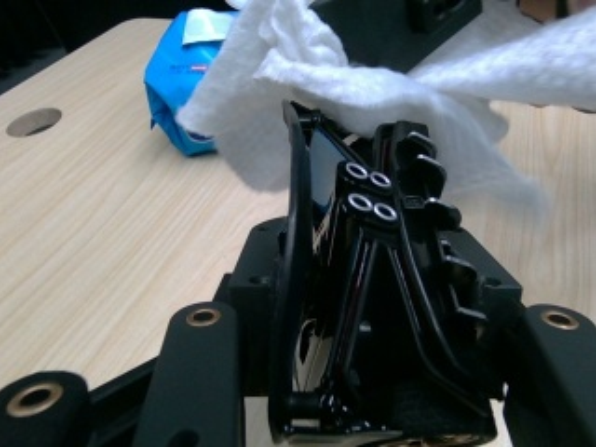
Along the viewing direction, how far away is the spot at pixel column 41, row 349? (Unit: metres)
It's about 0.226m away.
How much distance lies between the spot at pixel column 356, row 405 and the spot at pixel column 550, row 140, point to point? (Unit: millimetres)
Best guess: 305mm.
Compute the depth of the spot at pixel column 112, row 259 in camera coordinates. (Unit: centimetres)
Maybe 26.5cm.
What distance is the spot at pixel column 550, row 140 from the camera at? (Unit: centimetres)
The depth is 29.5cm.
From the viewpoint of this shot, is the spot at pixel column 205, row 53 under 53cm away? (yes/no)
Yes
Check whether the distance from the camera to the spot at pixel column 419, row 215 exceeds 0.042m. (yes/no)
Yes
